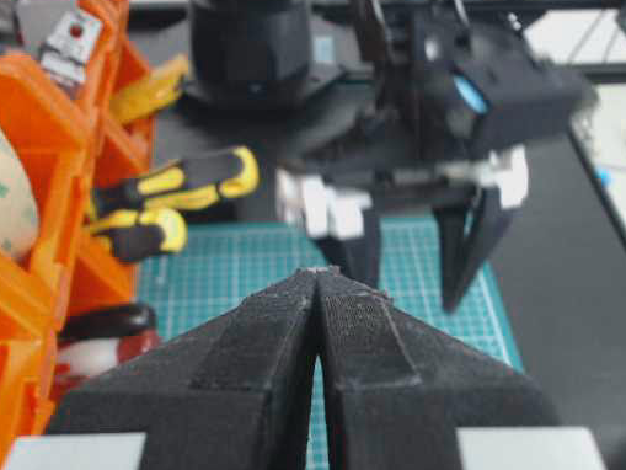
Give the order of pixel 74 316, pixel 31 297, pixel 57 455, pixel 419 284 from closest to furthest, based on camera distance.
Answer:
1. pixel 57 455
2. pixel 31 297
3. pixel 74 316
4. pixel 419 284

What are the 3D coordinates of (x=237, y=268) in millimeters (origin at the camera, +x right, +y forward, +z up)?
(-60, 624, -27)

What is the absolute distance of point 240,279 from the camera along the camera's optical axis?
0.615m

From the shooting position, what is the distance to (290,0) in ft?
2.535

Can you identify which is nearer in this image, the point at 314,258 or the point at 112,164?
the point at 112,164

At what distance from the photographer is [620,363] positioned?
1.846 feet

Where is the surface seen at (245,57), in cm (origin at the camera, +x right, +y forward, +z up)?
(-6.6, 77.5, 17.5)

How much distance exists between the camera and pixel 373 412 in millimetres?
74

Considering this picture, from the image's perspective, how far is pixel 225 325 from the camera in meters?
0.110

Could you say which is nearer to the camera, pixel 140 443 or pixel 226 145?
pixel 140 443

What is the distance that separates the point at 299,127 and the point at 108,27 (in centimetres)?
36.9

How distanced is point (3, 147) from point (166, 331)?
13.05 inches

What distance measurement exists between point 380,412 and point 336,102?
745mm

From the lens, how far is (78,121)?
33.6cm

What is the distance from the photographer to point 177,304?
0.595 metres

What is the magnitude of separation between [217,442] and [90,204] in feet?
1.265

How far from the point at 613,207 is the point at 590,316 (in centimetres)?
13.7

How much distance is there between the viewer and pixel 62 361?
0.358 m

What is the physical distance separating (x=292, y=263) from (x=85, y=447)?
1.840 feet

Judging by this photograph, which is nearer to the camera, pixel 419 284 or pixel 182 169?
pixel 182 169

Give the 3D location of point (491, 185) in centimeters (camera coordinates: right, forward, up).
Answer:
(8.9, 39.1, 2.5)

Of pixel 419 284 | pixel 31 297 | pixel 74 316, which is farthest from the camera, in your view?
pixel 419 284

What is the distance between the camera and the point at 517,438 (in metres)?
0.069
